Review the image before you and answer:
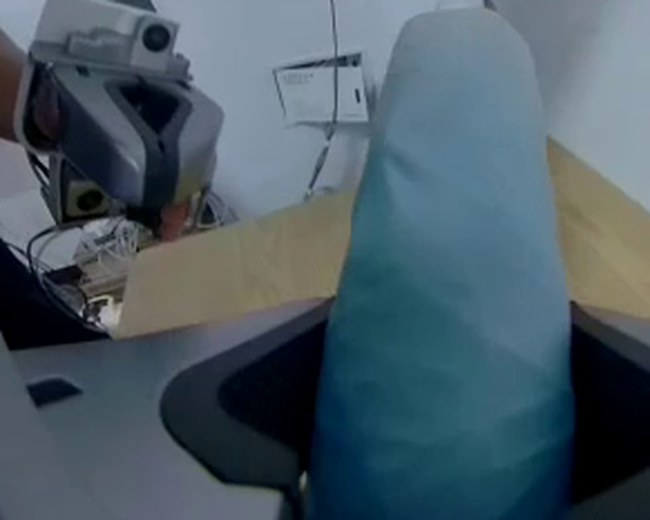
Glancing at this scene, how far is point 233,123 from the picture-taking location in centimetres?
108.8

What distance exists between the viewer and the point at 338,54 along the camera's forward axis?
92.7 centimetres

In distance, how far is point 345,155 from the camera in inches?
46.99

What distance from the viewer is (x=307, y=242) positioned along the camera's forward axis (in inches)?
15.46

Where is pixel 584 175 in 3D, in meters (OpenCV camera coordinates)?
(0.330, -0.092, 0.343)

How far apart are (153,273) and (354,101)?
813mm

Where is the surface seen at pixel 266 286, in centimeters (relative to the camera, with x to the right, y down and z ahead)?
(-5.8, 2.7, 36.9)

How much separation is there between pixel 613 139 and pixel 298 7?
90.4 centimetres

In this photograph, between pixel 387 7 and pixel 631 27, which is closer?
pixel 631 27

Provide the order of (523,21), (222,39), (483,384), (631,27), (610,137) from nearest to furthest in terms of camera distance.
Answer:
1. (483,384)
2. (631,27)
3. (610,137)
4. (523,21)
5. (222,39)

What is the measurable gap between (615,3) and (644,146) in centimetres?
17.3

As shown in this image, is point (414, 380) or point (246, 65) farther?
point (246, 65)

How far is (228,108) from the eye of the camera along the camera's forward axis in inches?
41.12

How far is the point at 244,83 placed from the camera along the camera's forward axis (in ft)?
3.244

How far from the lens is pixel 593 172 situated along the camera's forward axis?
1.114 ft

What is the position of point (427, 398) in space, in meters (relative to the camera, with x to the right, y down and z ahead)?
(0.020, 0.031, 0.074)

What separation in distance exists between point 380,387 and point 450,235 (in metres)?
0.039

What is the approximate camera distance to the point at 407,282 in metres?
0.081

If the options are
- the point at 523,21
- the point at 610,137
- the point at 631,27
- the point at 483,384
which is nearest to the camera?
the point at 483,384

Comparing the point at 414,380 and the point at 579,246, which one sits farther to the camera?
the point at 579,246

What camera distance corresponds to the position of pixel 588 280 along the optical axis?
0.271m

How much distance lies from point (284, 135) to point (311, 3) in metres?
0.444
